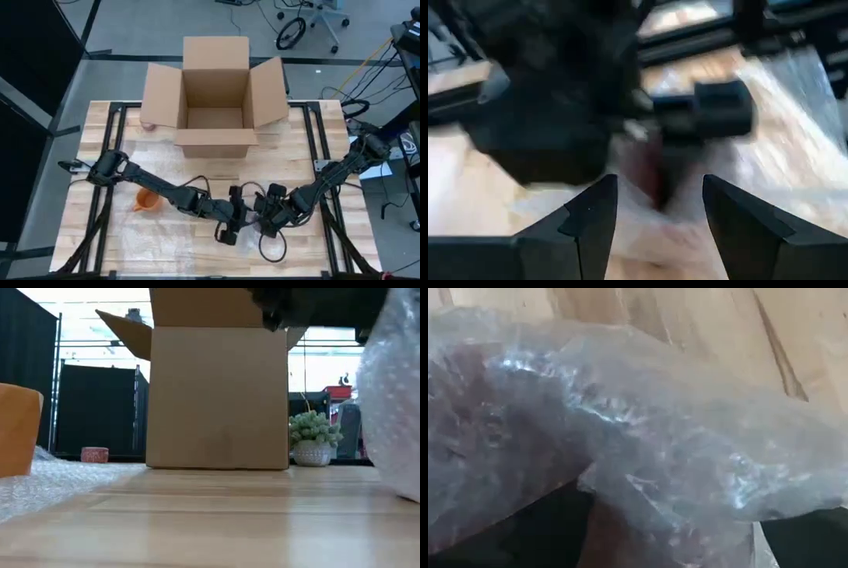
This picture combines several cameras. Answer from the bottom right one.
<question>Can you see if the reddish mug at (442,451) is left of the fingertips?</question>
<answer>yes</answer>
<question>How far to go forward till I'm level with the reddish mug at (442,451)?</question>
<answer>0.006 metres</answer>
